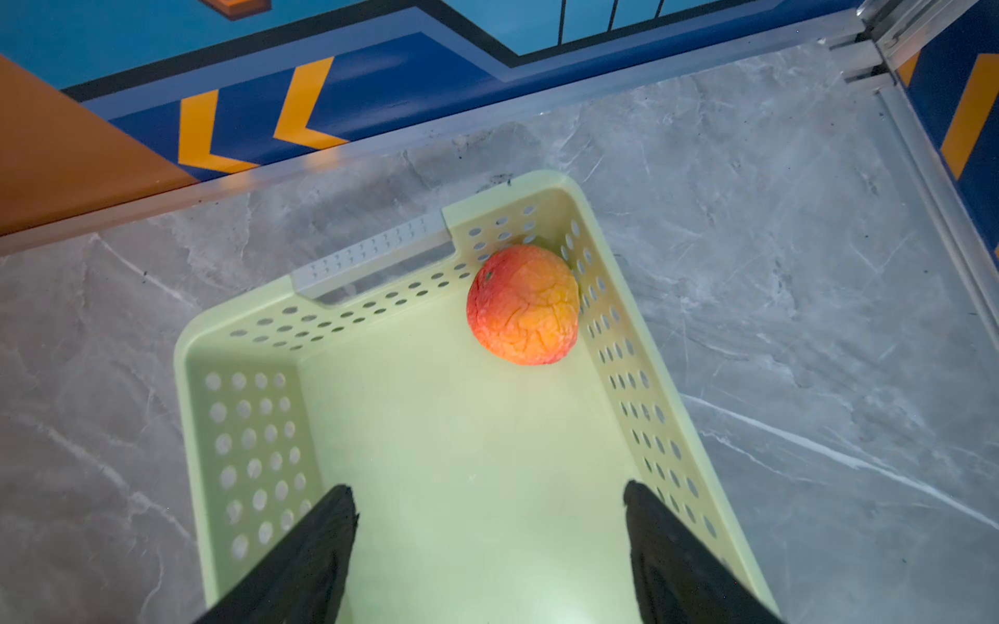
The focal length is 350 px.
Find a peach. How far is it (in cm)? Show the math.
Position in the image: (522, 304)
Endpoints: (520, 365), (526, 244)
Size in the image = √((526 − 520)² + (365 − 244)²) = 121 px
Actual size ≈ 6.3 cm
Distance = focal length × actual size / size in the image = 350 × 6.3 / 121 = 18.2 cm
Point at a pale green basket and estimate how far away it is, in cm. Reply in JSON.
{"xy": [243, 432], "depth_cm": 18.6}
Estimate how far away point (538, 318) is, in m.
0.179
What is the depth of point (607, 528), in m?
0.208
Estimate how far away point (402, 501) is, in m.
0.221
